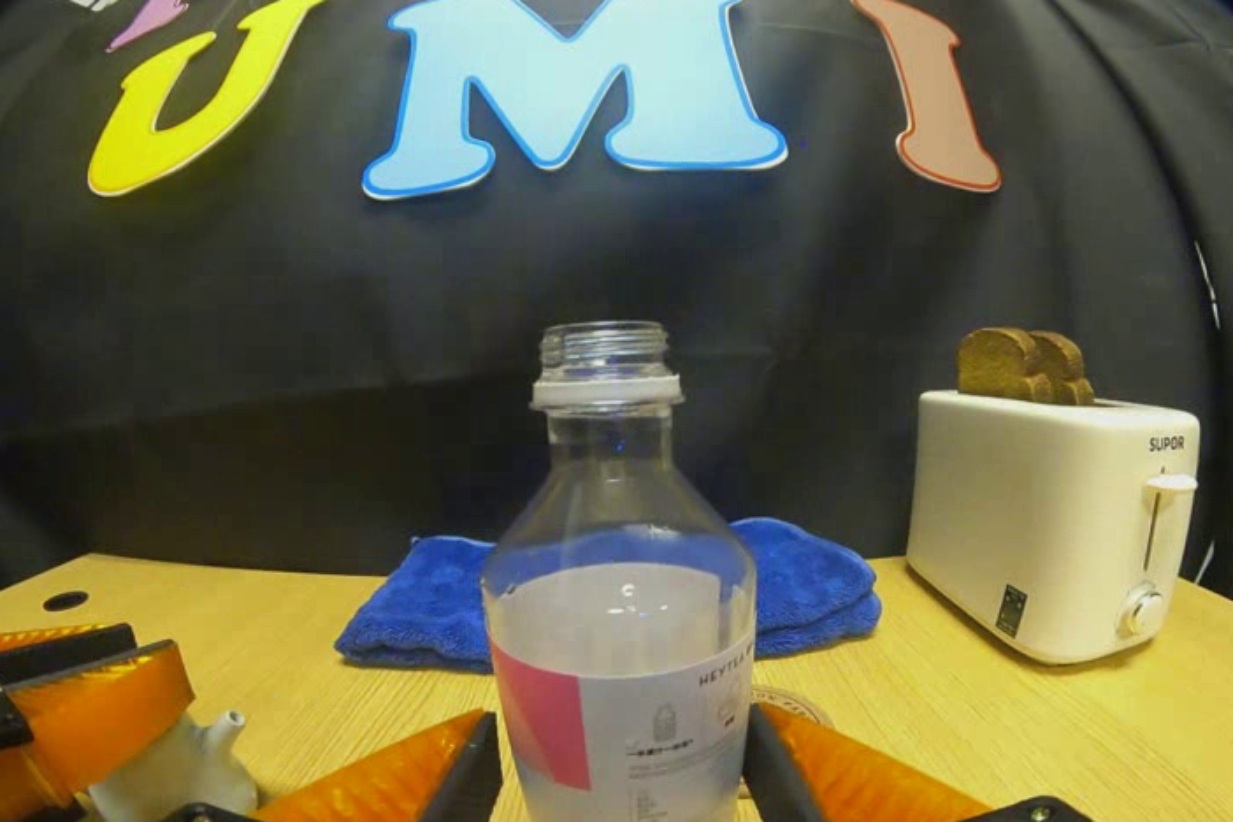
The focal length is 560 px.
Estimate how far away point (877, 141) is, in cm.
38.1
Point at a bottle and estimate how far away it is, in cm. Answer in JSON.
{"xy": [620, 670], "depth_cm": 9.5}
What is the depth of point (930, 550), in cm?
36.9
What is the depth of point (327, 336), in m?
0.409
